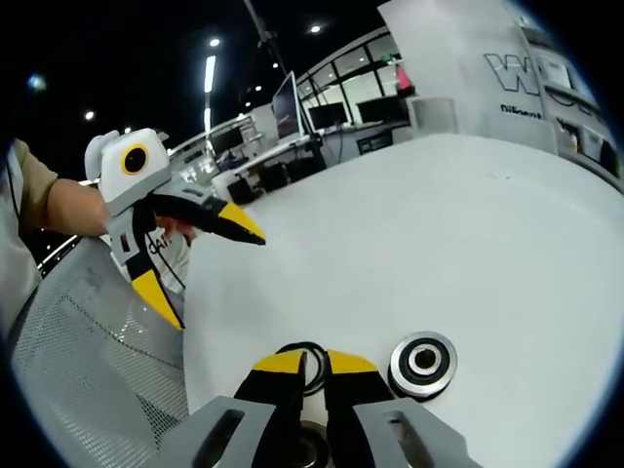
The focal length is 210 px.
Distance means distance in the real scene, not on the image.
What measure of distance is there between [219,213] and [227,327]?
116mm

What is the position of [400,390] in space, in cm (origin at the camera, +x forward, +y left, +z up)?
(8.9, -4.8, -8.1)

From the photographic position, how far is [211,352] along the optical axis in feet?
0.54

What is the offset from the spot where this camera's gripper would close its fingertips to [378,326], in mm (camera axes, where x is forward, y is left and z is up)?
(20, -45, 1)

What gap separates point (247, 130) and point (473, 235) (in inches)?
187.25

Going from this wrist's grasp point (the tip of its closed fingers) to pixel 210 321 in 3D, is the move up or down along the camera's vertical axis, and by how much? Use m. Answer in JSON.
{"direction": "down", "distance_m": 0.023}

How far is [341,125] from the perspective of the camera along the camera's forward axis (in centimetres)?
230.7

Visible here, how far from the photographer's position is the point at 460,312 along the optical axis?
12.5 cm

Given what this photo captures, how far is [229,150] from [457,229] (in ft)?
11.98

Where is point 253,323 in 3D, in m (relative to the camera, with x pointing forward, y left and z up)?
(0.186, 0.060, -0.074)

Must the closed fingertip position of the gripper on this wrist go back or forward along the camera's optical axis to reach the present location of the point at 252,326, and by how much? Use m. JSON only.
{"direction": "forward", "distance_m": 0.058}

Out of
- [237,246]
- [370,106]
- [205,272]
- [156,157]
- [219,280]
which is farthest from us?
[370,106]

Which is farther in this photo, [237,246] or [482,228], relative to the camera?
[237,246]

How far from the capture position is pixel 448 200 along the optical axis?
0.26m

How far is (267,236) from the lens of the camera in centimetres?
33.9

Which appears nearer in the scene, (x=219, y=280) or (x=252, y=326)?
(x=252, y=326)

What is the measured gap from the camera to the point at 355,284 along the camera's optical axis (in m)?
0.19

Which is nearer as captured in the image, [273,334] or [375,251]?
[273,334]

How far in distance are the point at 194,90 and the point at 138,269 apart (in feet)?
12.76

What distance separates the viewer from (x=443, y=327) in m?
0.12

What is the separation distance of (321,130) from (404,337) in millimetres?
2611

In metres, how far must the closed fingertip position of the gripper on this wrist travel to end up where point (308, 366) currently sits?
0.03

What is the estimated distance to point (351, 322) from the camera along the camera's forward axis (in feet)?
0.51

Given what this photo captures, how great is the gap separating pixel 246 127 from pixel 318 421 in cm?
487.2

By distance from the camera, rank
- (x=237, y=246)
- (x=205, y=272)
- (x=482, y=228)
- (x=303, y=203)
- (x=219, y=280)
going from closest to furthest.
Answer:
(x=482, y=228)
(x=219, y=280)
(x=205, y=272)
(x=237, y=246)
(x=303, y=203)

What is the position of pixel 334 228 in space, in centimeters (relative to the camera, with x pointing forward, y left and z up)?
(29.2, -2.9, 2.7)

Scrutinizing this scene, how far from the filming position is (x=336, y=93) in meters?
3.12
